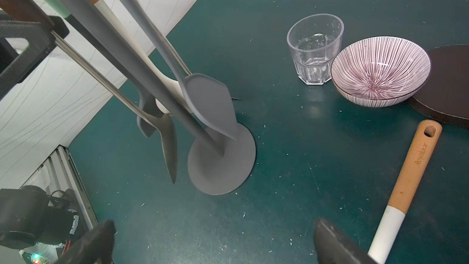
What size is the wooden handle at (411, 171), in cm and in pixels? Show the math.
True size ≈ 12.3 cm
Opposite edges: (396, 208), (433, 120)
Size in the image = √((433 − 396)² + (208 − 120)²) = 95 px
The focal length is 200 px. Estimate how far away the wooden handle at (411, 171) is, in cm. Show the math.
Distance = focal length × true size / size in the image = 200 × 12.3 / 95 = 25.9 cm
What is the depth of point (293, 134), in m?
0.356
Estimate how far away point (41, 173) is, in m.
0.613
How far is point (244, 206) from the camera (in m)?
0.327
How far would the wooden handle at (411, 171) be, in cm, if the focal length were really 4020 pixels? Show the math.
Distance = focal length × true size / size in the image = 4020 × 12.3 / 95 = 520.5 cm
